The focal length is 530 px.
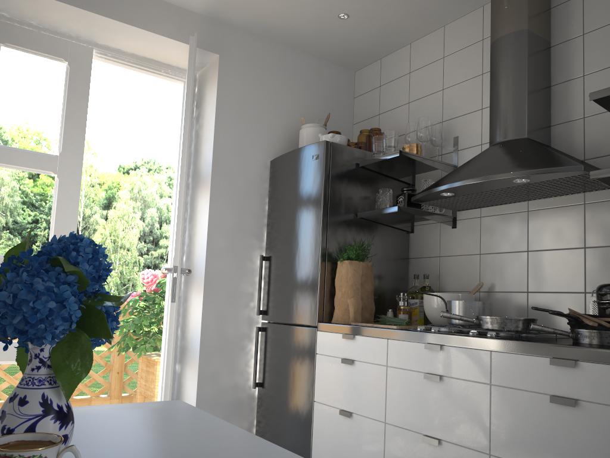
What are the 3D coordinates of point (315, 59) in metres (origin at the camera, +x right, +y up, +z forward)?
(0.07, 1.27, 3.54)

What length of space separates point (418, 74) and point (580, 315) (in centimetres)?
187

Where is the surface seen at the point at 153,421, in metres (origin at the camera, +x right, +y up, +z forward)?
(-0.32, -0.36, 1.12)

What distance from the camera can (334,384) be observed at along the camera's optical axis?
2547 mm

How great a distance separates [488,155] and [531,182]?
0.26 metres

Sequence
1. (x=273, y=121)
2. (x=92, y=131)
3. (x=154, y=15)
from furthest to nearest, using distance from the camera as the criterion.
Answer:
(x=92, y=131) > (x=273, y=121) > (x=154, y=15)

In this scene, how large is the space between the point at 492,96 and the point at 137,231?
34.1 feet

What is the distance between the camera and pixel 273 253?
3099 mm

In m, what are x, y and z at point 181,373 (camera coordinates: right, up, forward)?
(-0.73, -0.73, 3.13)

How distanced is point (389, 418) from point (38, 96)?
11.3m

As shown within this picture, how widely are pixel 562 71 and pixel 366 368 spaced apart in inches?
64.3

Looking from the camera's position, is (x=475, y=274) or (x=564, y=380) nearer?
(x=564, y=380)

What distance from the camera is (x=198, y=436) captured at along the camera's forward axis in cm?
102

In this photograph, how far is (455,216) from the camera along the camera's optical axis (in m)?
2.86

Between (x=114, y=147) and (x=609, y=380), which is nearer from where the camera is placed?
(x=609, y=380)

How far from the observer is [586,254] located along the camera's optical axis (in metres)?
2.26

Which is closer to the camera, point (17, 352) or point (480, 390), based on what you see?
point (17, 352)

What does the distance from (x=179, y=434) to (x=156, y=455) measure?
0.14 meters

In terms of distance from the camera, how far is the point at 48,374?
0.80 meters

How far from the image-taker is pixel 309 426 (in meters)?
2.67

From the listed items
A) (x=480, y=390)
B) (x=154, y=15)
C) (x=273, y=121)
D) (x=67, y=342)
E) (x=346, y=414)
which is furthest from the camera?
(x=273, y=121)

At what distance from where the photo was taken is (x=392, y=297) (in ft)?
9.90

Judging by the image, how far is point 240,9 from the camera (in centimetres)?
300
